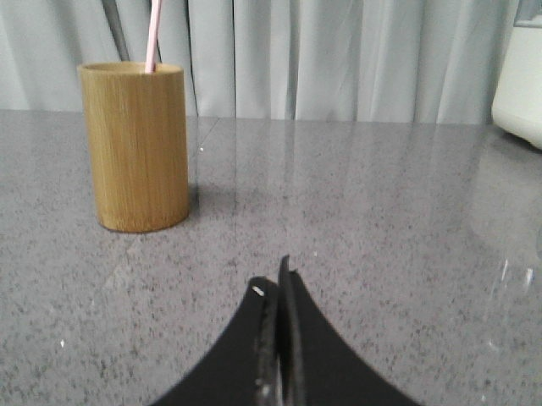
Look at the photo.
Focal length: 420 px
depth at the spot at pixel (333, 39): 70.2 cm
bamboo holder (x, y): (138, 145)
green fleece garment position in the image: can't see any green fleece garment
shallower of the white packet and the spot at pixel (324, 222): white packet not found
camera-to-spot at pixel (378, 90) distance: 72.6 cm
